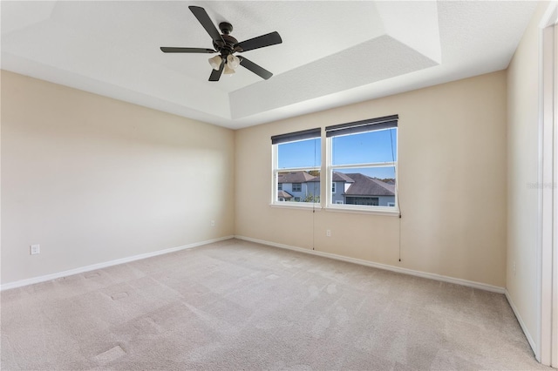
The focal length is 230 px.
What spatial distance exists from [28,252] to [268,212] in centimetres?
349

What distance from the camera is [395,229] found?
3252mm

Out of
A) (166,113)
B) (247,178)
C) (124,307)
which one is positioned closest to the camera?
(124,307)

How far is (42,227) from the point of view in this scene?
9.51ft

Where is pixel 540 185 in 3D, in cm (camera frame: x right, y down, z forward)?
(187, 0, 163)

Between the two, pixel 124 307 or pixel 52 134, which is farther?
pixel 52 134

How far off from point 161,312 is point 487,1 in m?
3.79

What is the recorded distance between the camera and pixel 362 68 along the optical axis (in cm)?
278

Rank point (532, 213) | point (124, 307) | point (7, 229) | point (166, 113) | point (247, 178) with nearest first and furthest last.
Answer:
point (532, 213) → point (124, 307) → point (7, 229) → point (166, 113) → point (247, 178)

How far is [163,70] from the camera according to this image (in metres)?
3.25

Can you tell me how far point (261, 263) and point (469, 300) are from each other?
258 cm

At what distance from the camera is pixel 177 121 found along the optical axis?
14.0ft

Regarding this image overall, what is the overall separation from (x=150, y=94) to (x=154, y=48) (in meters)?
0.73

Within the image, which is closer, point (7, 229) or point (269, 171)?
point (7, 229)

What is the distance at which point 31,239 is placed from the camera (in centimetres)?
283

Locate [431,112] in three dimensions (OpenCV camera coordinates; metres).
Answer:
(2.01, -0.96, 3.01)

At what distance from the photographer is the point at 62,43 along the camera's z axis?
8.15 feet

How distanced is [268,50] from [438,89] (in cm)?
224

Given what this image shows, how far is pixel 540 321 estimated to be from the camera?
158 centimetres

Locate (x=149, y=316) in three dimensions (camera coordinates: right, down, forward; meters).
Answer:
(-1.20, 1.22, 2.12)

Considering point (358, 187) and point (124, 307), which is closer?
point (124, 307)

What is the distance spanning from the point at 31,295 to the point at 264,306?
2.56 m

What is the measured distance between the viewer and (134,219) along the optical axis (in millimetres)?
3723
